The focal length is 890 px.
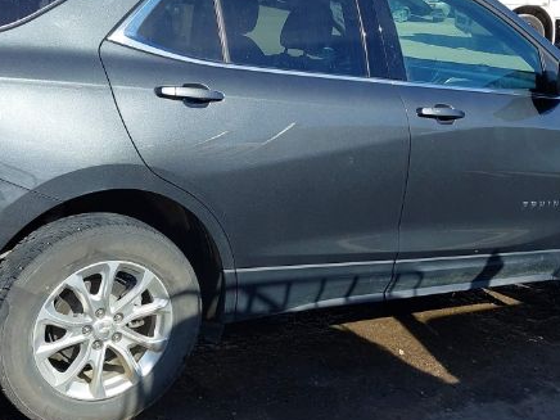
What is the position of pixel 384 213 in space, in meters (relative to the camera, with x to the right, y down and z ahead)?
(0.44, 0.01, 3.77)

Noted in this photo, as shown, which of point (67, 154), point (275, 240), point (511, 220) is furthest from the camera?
point (511, 220)

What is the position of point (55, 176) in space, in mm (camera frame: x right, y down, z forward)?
(-759, -113, 2985)

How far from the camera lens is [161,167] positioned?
10.4 ft

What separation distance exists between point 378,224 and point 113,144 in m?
1.25

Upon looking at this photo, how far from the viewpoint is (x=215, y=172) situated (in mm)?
3300

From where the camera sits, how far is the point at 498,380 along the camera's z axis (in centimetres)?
405

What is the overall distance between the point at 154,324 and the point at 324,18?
1438 mm

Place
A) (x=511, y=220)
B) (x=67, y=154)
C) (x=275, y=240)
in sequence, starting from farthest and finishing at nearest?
(x=511, y=220)
(x=275, y=240)
(x=67, y=154)

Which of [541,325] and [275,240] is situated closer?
[275,240]

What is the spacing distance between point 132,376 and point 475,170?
1.74 meters

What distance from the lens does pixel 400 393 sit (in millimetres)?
3841

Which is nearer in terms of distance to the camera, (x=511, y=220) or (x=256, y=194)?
(x=256, y=194)

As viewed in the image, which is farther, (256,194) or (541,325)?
(541,325)

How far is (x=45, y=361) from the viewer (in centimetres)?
314

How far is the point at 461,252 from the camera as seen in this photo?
4.11 m

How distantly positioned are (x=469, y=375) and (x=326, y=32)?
1656 millimetres

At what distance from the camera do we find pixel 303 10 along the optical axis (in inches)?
145

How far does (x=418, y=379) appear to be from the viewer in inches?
157

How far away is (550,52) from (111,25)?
7.41 feet

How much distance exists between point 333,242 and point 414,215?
0.41 metres

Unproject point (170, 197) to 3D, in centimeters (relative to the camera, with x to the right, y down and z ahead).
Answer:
(-40, -5, 323)

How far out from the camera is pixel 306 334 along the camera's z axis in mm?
4383
